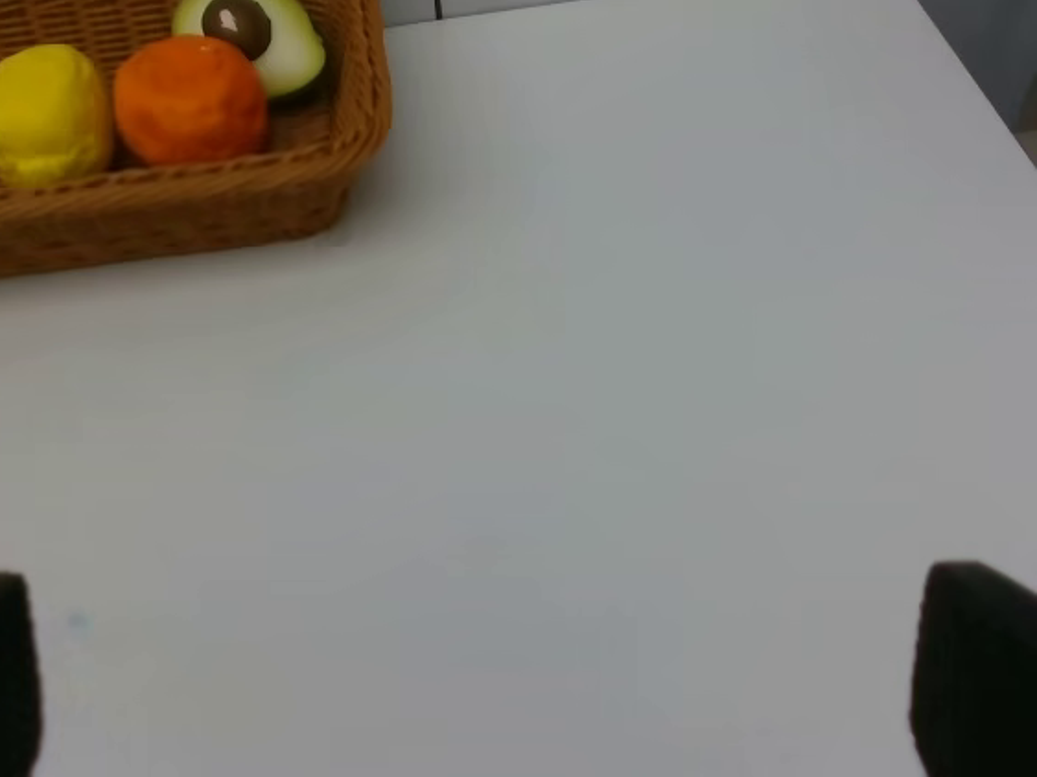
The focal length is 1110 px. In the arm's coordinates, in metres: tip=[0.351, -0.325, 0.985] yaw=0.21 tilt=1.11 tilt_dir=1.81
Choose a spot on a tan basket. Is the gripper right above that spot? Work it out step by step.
Tan basket: at (100, 225)
Where the gripper would land: below the picture
Gap right in the picture: about -0.176 m
Gap up in the picture: about 0.323 m
Picture right, in the arm's axes = (cos(yaw), sin(yaw)) = (cos(0.21), sin(0.21)) = (0.978, 0.208)
Picture up, in the arm's axes = (-sin(yaw), cos(yaw)) = (-0.208, 0.978)
Move = gap right * picture right + gap up * picture up = -0.176 * (0.978, 0.208) + 0.323 * (-0.208, 0.978) = (-0.239, 0.279) m
New position = tip + move = (0.351, -0.325) + (-0.239, 0.279) = (0.112, -0.046) m
Distance to move = sqrt((-0.239)^2 + 0.279^2) = 0.367 m
Lined up (within 0.02 m)? 0.367 >= 0.02, so no
